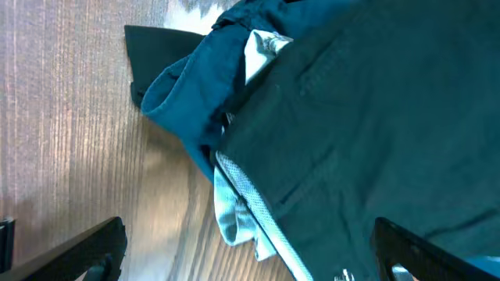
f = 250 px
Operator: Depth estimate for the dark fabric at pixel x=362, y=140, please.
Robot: Roughly 18 centimeters from the viewpoint.
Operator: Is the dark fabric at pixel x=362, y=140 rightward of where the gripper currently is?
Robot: Yes.
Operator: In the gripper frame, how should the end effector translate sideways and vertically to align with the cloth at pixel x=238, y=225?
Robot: It's 1 centimeter to the left and 7 centimeters down in the gripper's frame.
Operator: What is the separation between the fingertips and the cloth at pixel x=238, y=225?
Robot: Around 10 centimeters to the cloth at pixel x=238, y=225.
